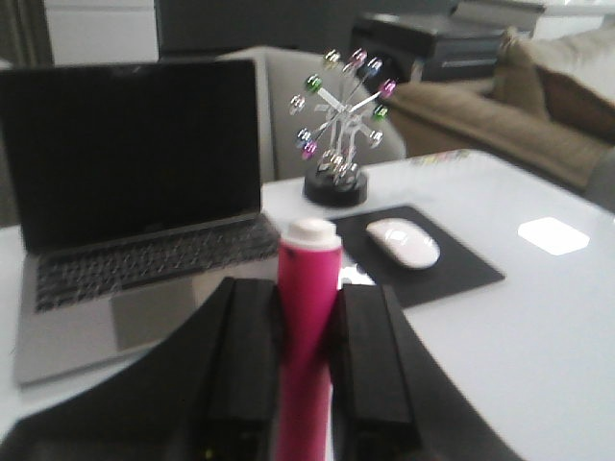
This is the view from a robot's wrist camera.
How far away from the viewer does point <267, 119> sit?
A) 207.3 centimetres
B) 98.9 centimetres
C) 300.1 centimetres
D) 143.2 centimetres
B

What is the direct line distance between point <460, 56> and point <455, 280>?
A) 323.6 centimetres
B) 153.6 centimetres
B

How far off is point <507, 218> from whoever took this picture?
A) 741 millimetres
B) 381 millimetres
A

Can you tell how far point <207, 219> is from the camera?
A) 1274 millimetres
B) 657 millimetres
B

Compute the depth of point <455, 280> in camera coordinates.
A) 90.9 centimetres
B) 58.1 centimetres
B

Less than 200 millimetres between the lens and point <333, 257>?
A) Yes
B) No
A

